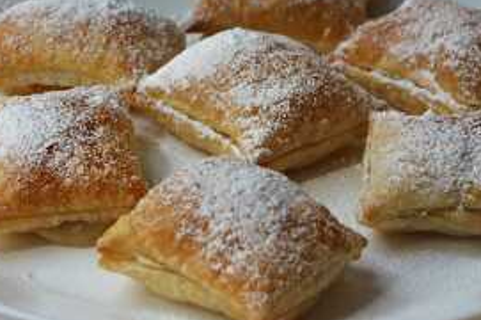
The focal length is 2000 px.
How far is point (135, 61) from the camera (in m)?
0.696
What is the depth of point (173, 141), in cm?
67.8
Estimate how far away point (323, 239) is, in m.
0.586
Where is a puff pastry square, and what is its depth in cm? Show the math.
Pixel: (233, 244)
Edges: (109, 230), (357, 255)
Size in the image = sqrt((357 - 109)^2 + (255 - 230)^2) = 249 px
Real size ≈ 7.3 cm
Distance from the camera = focal length * real size / size in the image = 2000 * 7.3 / 249 = 58.6 cm
